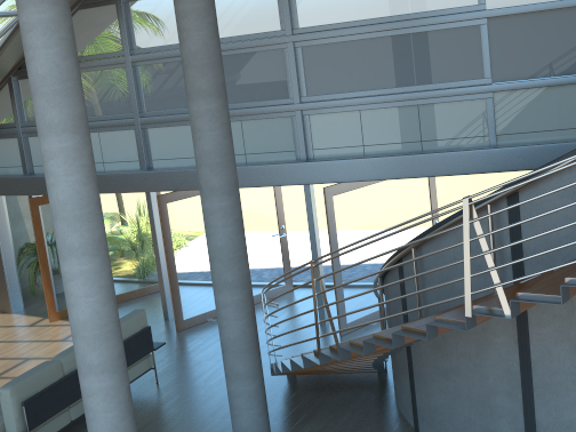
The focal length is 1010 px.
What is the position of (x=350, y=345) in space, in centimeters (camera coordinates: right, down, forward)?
(49, 102, 801)

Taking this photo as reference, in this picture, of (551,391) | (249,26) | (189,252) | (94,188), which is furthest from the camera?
(189,252)

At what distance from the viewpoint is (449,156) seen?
12.5 m

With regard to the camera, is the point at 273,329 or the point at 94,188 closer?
the point at 94,188

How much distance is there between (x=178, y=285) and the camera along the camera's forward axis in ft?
46.8

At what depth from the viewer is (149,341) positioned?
12.0 metres

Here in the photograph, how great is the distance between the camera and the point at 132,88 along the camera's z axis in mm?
14350

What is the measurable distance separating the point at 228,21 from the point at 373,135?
2487 millimetres

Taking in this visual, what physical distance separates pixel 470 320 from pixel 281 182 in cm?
672

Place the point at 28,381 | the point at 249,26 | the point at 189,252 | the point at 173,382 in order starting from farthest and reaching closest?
the point at 189,252 > the point at 249,26 > the point at 173,382 > the point at 28,381

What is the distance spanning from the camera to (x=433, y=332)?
23.5ft

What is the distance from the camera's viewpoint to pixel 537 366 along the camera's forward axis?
8094 mm

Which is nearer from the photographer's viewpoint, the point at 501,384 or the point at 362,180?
the point at 501,384

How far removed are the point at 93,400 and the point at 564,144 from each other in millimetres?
6817

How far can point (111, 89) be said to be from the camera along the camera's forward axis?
1462cm

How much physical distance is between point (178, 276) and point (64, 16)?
7.41m

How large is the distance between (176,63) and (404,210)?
3734 millimetres

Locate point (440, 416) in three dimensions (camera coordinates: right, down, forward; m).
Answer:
(1.39, 1.84, 9.33)

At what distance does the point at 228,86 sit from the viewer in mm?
13717

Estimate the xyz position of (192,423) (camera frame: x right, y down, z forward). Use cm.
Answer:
(-102, 223, 1079)

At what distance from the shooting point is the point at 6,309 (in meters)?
16.5

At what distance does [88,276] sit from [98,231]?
1.12 feet

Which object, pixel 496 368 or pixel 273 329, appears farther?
pixel 273 329
